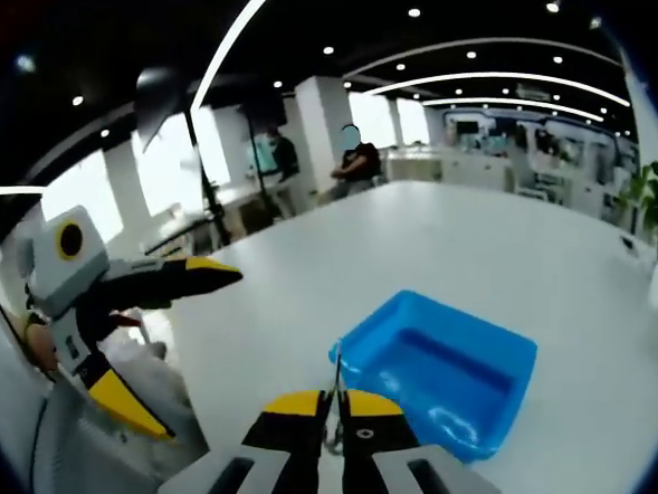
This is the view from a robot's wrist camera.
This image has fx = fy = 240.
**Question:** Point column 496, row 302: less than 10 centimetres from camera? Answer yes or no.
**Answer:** no

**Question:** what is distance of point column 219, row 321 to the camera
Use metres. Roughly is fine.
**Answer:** about 0.36 metres

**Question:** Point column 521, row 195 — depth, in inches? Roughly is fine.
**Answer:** about 53 inches

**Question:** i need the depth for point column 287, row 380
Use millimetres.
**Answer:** about 232 millimetres

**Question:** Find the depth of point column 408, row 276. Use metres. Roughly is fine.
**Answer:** about 0.38 metres

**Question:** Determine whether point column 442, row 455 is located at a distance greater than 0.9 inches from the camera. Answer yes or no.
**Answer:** yes

